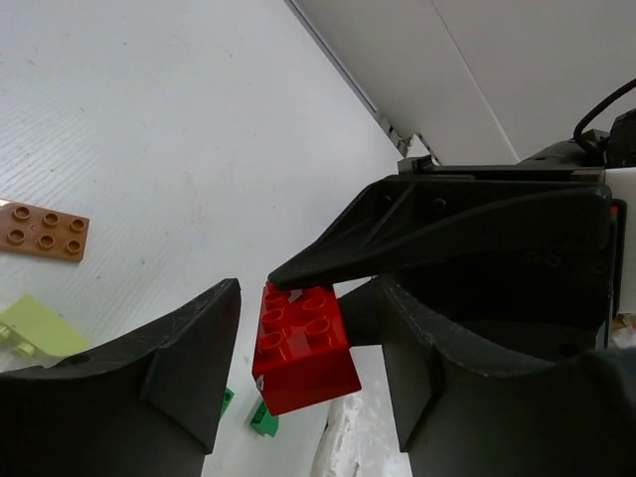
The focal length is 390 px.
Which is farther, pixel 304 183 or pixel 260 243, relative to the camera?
pixel 304 183

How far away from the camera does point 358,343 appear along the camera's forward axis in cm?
16.0

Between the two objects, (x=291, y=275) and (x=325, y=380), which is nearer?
(x=325, y=380)

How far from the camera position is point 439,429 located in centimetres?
7.3

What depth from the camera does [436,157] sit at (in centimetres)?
75.7

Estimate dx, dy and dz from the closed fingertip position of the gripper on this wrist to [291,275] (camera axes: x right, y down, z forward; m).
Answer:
(-0.006, -0.004, 0.005)

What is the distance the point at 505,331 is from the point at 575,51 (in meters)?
0.593

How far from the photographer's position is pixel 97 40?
13.01 inches

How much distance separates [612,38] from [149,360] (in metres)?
0.707

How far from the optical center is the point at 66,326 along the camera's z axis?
0.761ft

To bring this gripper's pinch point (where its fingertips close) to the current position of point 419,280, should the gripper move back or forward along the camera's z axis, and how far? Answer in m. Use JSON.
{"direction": "forward", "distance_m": 0.033}

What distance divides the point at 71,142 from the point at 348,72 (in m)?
0.478

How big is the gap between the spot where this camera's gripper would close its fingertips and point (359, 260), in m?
0.023

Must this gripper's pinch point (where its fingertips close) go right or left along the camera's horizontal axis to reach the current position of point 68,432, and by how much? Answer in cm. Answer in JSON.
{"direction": "left", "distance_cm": 3.0}

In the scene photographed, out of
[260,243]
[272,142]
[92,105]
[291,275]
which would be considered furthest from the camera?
[272,142]

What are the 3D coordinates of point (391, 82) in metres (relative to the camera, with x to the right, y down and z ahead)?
(0.122, -0.281, 0.675)

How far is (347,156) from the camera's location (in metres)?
0.552

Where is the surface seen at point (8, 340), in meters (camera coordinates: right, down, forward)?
(-0.189, 0.058, 0.233)

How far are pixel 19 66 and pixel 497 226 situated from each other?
0.340 metres

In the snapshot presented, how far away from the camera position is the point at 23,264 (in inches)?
9.84

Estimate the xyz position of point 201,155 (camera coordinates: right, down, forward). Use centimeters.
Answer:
(-11.5, -8.6, 37.4)

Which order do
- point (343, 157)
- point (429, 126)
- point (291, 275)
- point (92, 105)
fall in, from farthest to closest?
point (429, 126), point (343, 157), point (92, 105), point (291, 275)

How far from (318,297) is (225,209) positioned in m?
0.254

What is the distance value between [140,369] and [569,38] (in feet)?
2.276

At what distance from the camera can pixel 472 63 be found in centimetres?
61.0

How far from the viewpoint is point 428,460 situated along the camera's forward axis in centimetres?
8.3
